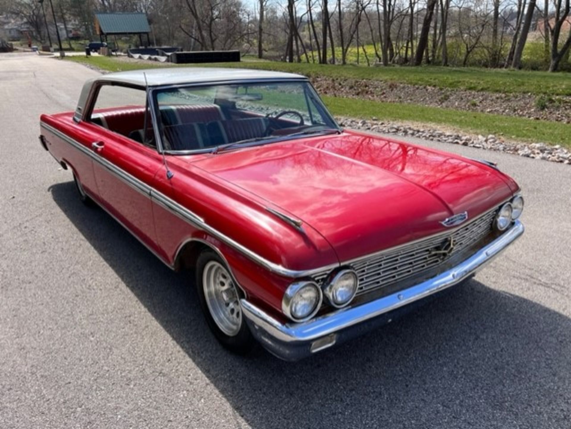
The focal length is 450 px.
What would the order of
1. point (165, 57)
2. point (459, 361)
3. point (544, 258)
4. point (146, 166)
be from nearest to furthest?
point (459, 361), point (146, 166), point (544, 258), point (165, 57)

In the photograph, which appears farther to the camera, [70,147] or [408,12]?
[408,12]

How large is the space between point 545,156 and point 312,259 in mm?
6297

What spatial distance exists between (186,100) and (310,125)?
1049 millimetres

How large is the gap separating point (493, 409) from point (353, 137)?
7.39ft

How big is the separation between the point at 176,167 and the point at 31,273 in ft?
5.61

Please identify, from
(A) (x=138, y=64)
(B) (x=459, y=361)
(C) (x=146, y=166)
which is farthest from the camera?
(A) (x=138, y=64)

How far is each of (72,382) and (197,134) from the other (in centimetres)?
179

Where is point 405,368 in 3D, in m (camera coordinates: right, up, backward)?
(0.69, -0.88, -2.58)

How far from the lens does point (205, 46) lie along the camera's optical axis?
1613 inches

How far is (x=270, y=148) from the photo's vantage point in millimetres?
3295

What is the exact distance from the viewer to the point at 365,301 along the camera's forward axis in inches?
88.8

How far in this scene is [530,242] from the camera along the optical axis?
13.3ft

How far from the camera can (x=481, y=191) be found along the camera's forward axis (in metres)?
2.76

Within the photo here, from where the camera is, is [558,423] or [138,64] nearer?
[558,423]

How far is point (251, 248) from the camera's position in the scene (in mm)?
2182

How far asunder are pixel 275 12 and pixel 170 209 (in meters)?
58.9

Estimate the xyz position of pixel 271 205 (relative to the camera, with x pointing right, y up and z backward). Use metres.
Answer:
(-0.07, 0.05, -2.36)

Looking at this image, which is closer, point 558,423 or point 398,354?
point 558,423

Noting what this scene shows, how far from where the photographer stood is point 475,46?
101 ft

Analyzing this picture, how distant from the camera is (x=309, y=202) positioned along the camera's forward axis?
240cm

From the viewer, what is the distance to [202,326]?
2986 mm

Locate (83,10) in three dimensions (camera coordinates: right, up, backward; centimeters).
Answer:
(-3496, 3535, -7788)
